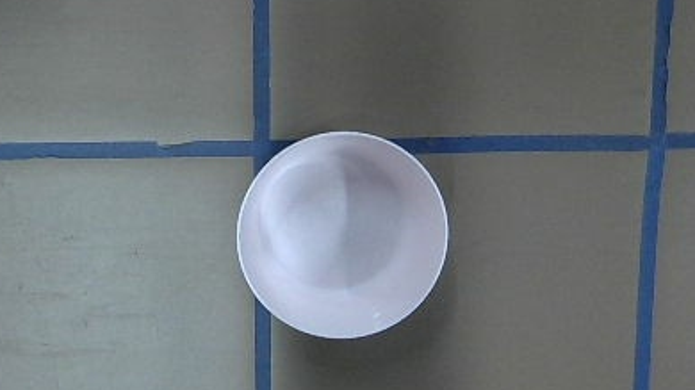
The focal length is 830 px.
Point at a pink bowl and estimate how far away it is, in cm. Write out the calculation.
Pixel: (343, 234)
Edge pixels: (248, 282), (437, 188)
Size in the image = √((437 - 248)² + (282 - 188)²) = 211 px
Physical size ≈ 12.0 cm
Depth = focal length × physical size / size in the image = 830 × 12.0 / 211 = 47.2 cm
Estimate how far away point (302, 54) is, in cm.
49.5
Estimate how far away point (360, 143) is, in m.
0.476
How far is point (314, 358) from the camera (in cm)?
52.1
